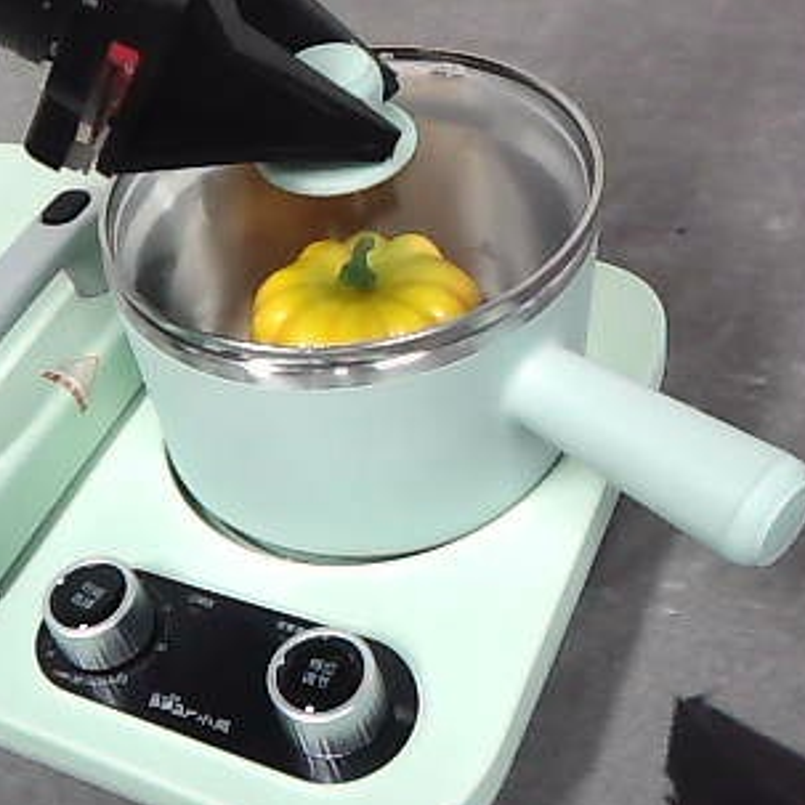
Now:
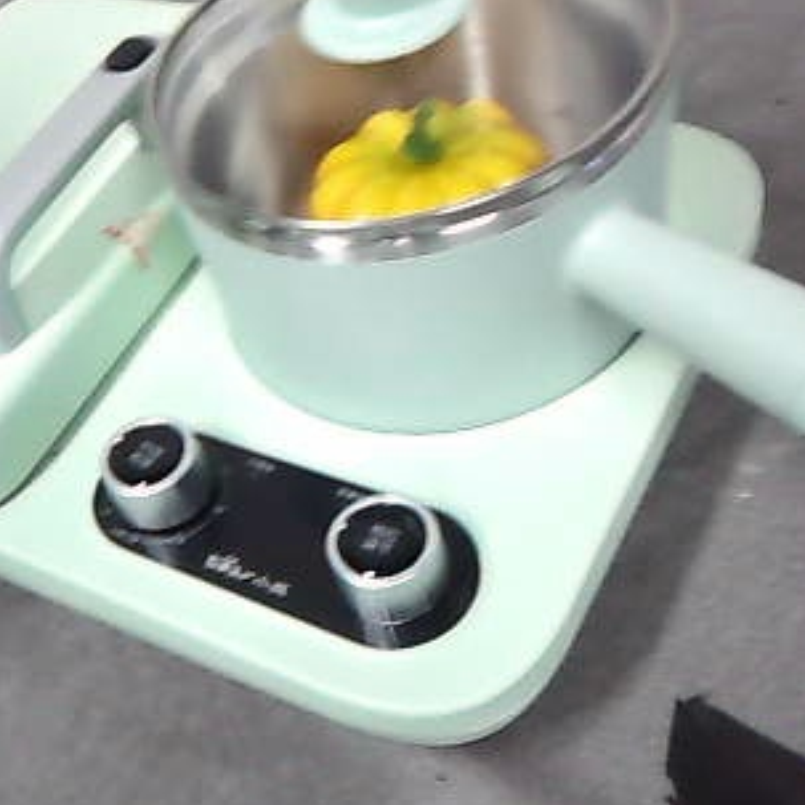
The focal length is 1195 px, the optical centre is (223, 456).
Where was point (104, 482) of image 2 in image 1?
[47, 624]
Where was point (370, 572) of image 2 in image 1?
[310, 706]
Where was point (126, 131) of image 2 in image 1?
[64, 278]
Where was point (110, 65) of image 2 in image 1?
[45, 218]
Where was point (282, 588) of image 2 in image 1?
[225, 725]
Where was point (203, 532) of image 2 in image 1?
[145, 671]
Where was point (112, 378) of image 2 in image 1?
[53, 520]
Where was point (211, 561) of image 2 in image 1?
[154, 700]
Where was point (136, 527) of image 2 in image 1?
[79, 668]
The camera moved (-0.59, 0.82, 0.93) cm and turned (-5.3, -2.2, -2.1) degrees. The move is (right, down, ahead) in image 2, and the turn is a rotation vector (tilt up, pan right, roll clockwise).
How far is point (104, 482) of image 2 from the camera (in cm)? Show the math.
Match in image 1: (47, 624)
Lens distortion: small
Corrected for the turn = (47, 624) rotated by (5.3, 2.2, 2.1) degrees = (91, 506)
Parallax in y = 506 − 482 = 24 px
Pixels from centre = 506 − 456 = 50 px
Depth = (focal length × move down − pixels from centre × move ahead) / parallax = (1195 × 0.82 − 50 × 0.93) / 24 = (979.9 − 46.5) / 24 = 933.4 / 24 = 38.9 cm
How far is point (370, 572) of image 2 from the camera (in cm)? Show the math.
Match in image 1: (310, 706)
Lens distortion: small
Corrected for the turn = (310, 706) rotated by (5.3, 2.2, 2.1) degrees = (348, 597)
Parallax in y = 597 − 572 = 25 px
Pixels from centre = 597 − 456 = 141 px
Depth = (focal length × move down − pixels from centre × move ahead) / parallax = (1195 × 0.82 − 141 × 0.93) / 25 = (979.9 − 131.13) / 25 = 848.77 / 25 = 34.0 cm
